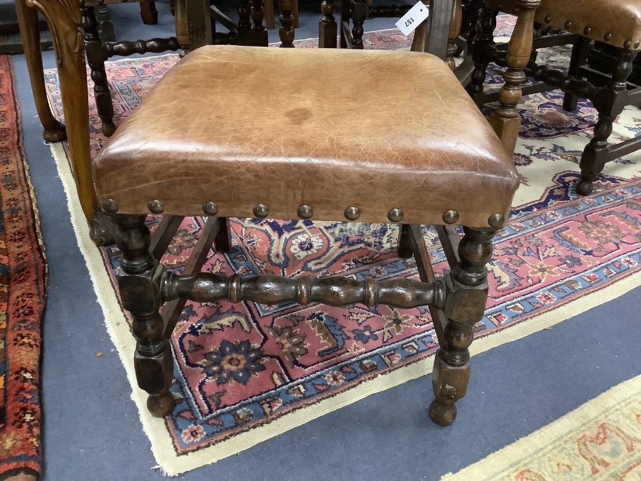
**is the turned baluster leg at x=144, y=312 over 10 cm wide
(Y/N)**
N

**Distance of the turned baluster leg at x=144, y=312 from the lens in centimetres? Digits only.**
106.4

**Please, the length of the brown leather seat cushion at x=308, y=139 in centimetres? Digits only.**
47.0

